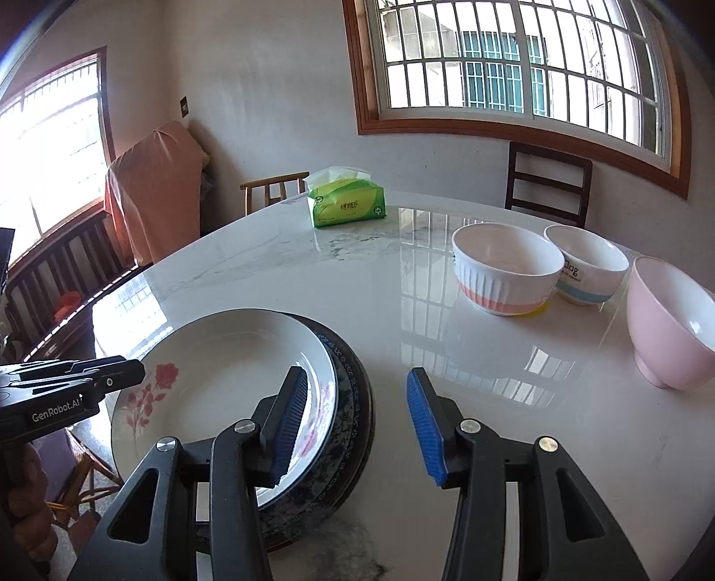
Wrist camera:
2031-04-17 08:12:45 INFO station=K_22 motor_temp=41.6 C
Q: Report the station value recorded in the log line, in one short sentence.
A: The station recorded in the log line is K_22.
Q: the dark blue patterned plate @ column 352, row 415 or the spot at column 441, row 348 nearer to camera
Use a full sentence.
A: Between the spot at column 441, row 348 and the dark blue patterned plate @ column 352, row 415, the nearer to the camera turns out to be the dark blue patterned plate @ column 352, row 415.
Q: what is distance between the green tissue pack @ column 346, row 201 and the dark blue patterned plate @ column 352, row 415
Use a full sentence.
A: The 3D distance between the green tissue pack @ column 346, row 201 and the dark blue patterned plate @ column 352, row 415 comes to 0.391 metres.
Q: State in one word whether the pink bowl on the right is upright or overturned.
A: Upright
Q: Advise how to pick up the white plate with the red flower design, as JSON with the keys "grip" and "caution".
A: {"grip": "pinch the rim with one finger above and one below, then lift slowly and keep it level", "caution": "it may be breakable and slippery, so grip firmly without squeezing hard or knocking the edge"}
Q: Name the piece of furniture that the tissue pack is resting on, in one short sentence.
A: The tissue pack is resting on the table.
